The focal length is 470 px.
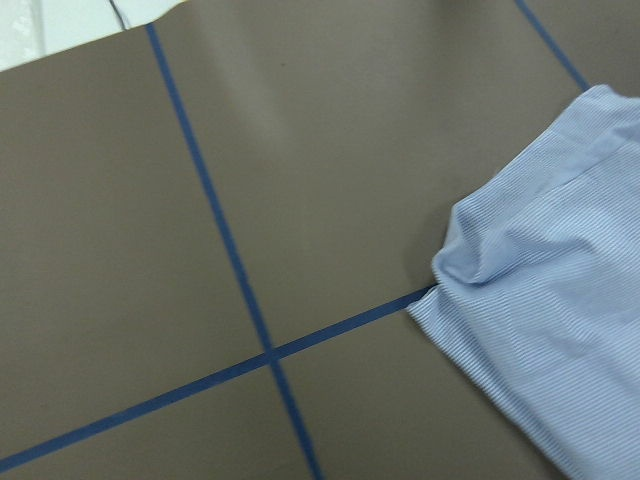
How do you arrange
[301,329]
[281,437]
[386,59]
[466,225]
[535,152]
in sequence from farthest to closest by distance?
[386,59], [535,152], [466,225], [301,329], [281,437]

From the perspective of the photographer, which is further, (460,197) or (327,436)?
(460,197)

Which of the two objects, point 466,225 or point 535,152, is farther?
point 535,152

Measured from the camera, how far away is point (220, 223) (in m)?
0.410

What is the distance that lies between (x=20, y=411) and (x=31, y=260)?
0.401 feet

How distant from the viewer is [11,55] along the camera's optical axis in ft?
1.547

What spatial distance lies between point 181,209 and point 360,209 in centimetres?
16.0

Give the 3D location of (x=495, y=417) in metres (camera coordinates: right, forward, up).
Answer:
(0.133, 0.354, -0.133)

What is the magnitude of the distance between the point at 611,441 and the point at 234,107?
42.5 centimetres

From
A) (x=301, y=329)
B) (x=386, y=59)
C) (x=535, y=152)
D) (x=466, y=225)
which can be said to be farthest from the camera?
(x=386, y=59)

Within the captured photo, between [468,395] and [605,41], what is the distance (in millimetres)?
412

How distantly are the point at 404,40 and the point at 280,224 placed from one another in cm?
24.7

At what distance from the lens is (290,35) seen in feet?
1.609

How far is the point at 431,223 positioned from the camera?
1.360ft

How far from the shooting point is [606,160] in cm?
43.9

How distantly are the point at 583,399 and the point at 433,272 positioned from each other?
0.482ft

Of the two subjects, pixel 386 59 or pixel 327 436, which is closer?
pixel 327 436

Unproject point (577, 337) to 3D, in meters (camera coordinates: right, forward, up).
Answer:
(0.206, 0.373, -0.076)

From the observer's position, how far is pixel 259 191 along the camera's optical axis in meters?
0.422

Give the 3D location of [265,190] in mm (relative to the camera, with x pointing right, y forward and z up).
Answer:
(-50, 423, 48)

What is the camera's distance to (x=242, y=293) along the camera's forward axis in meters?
0.387

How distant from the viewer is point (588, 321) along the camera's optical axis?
38.0cm

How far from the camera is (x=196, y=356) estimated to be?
1.206 ft
